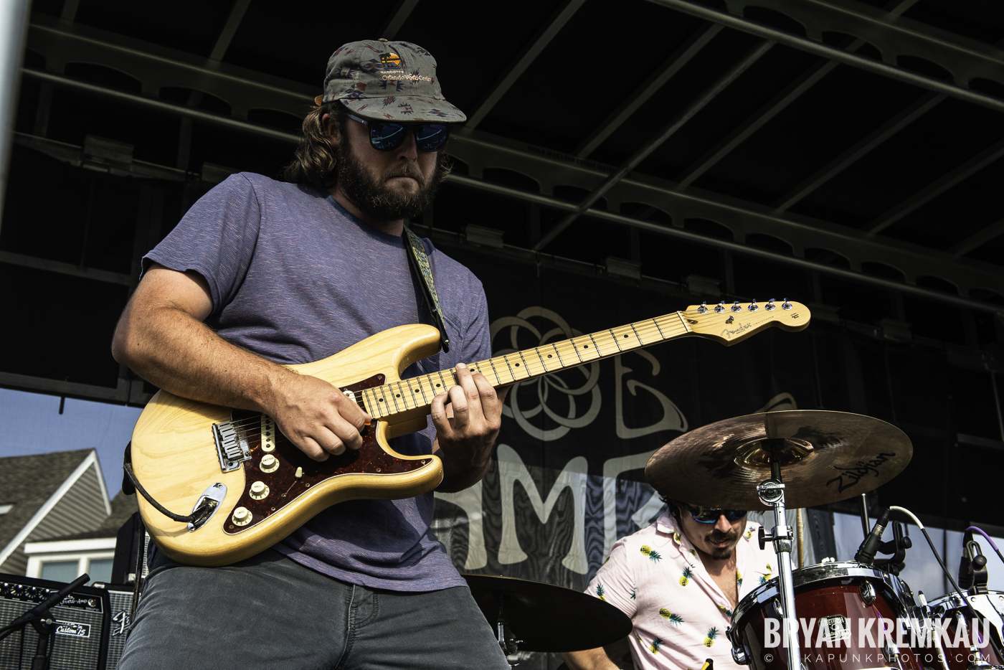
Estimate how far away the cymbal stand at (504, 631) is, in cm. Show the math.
Edge pixels: (498, 597), (518, 647)
True size parallel to the image plane ≈ 23.6 cm
Size in pixels = √((518 − 498)² + (647 − 597)²) = 54 px
Focal length ≈ 910 px
Distance = focal length × true size / size in pixels = 910 × 23.6 / 54 = 397.7 cm
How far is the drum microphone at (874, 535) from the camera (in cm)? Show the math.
Edge pixels: (888, 509), (861, 563)
True size parallel to the image plane ≈ 23.2 cm
Size in pixels = √((888 − 861)² + (563 − 509)²) = 60 px
Distance = focal length × true size / size in pixels = 910 × 23.2 / 60 = 351.9 cm
